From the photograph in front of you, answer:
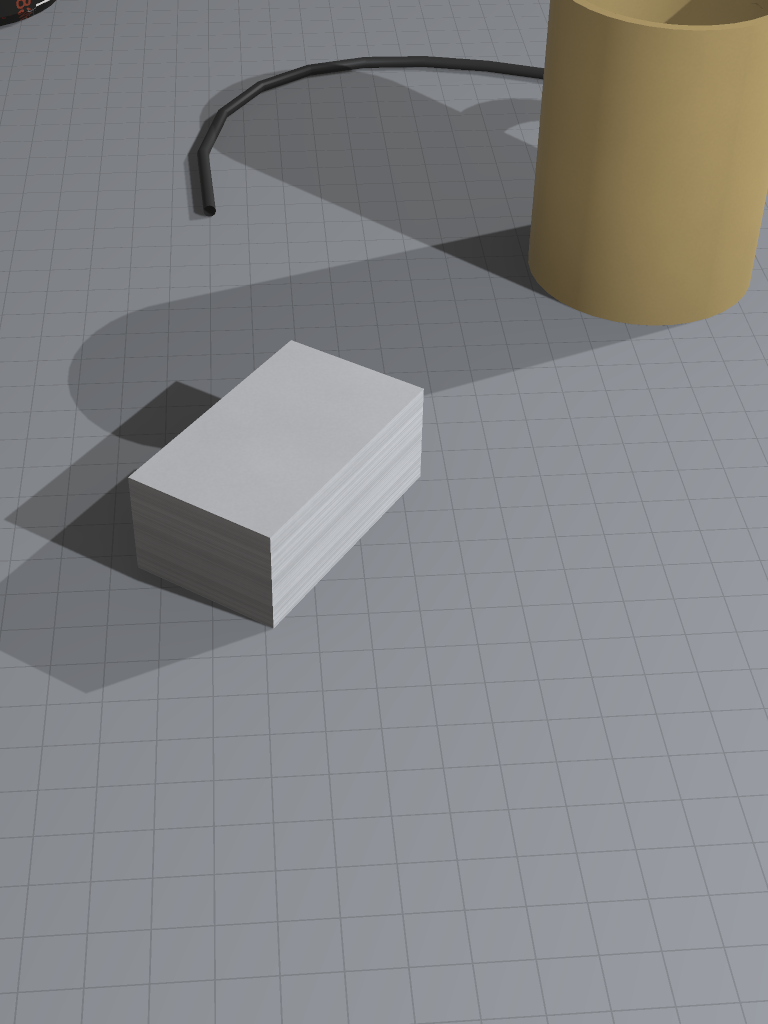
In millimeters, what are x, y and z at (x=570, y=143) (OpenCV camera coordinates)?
(52, -102, 448)

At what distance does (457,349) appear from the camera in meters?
0.459

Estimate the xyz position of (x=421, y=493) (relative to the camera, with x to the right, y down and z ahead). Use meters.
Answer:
(0.009, -0.005, 0.409)

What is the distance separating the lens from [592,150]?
44.3 cm

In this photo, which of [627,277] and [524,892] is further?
[627,277]

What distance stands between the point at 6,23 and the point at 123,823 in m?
0.399

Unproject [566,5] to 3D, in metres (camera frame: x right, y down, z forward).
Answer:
(0.048, -0.134, 0.430)

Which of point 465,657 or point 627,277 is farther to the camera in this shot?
point 627,277

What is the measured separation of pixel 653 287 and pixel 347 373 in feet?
0.358

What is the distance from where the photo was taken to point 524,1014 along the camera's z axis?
0.295 meters

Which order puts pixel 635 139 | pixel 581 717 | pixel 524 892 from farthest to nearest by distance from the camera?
pixel 635 139 > pixel 581 717 > pixel 524 892

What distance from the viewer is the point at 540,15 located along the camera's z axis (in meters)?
0.639

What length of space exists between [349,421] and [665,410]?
0.099 meters

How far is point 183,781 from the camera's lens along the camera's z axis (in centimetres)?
33.6

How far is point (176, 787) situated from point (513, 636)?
0.086m

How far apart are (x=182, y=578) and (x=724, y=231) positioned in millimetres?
188

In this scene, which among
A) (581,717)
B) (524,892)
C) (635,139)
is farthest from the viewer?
(635,139)

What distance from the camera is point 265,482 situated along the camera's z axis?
14.48 inches

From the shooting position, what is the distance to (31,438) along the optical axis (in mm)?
424

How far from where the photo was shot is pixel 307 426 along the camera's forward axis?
38.4 centimetres

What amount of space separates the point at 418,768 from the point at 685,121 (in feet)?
0.640

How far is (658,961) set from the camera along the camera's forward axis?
304 mm
